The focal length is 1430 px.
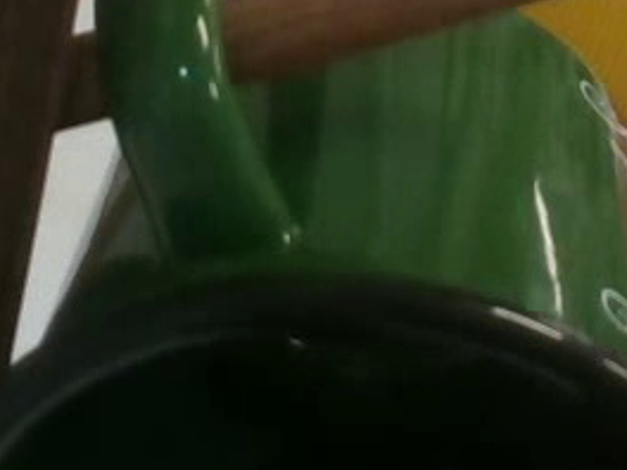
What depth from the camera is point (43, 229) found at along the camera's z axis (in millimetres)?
521

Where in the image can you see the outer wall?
[559, 193]

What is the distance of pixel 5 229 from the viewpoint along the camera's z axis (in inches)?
5.93

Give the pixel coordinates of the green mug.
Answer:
(454, 169)

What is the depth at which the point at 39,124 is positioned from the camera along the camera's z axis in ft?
0.463

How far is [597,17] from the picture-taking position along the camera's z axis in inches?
35.33

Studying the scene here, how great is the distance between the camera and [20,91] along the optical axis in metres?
0.137
